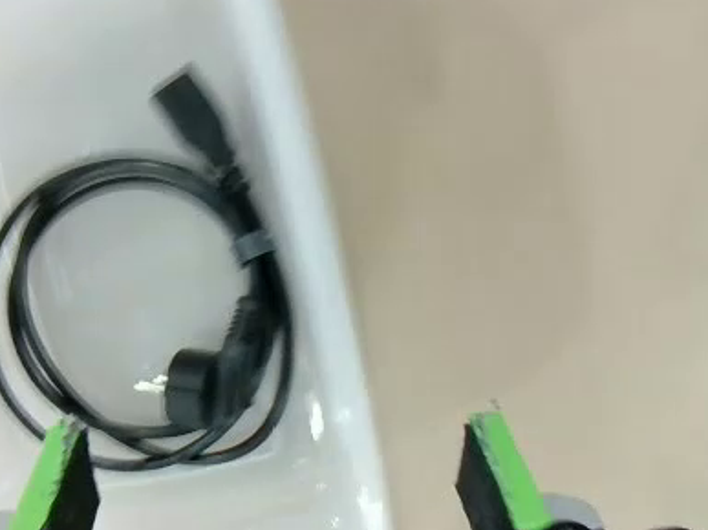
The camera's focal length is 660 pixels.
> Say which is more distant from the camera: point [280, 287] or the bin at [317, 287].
Point [280, 287].
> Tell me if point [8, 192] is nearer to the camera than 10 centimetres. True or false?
False.
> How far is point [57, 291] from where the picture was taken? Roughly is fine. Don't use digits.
Thirty-one centimetres.
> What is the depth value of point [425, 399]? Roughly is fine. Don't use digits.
Thirty-four centimetres.
